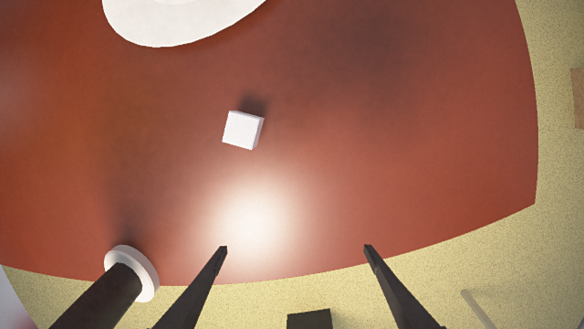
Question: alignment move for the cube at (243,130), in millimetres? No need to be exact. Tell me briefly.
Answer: Approximately 46mm left and 73mm up.

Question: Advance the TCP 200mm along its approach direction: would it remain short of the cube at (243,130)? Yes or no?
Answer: no

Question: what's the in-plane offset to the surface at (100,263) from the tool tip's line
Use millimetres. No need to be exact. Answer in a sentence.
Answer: Go 305mm left and 125mm down.

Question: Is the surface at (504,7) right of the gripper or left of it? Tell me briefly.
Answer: Hmm, right.

